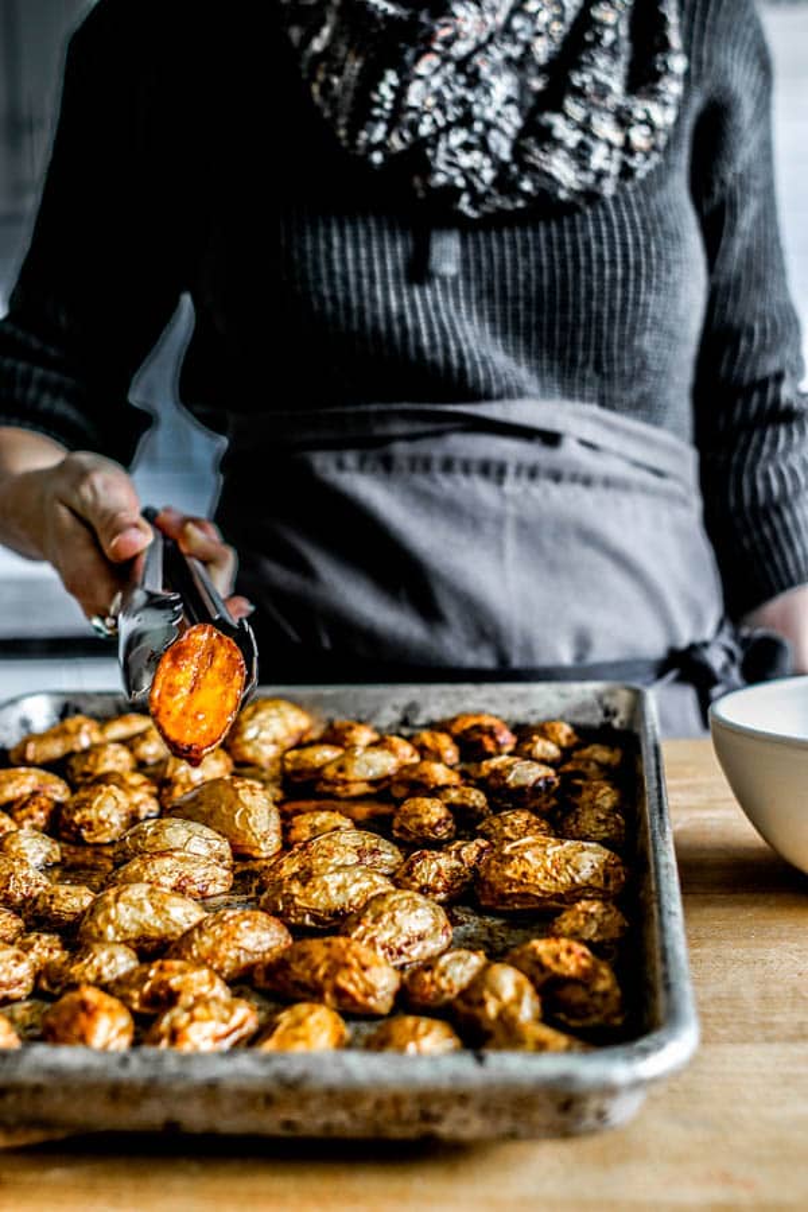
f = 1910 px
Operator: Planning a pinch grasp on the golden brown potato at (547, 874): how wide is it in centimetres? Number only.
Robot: 3.3
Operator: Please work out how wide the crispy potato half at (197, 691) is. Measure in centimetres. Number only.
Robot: 4.7
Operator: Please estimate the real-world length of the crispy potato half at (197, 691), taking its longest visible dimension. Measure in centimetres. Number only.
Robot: 7.2
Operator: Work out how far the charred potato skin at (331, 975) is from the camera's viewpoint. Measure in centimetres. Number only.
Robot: 81.4
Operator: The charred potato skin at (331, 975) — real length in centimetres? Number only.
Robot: 6.1
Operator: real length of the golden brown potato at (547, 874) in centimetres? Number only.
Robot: 7.0
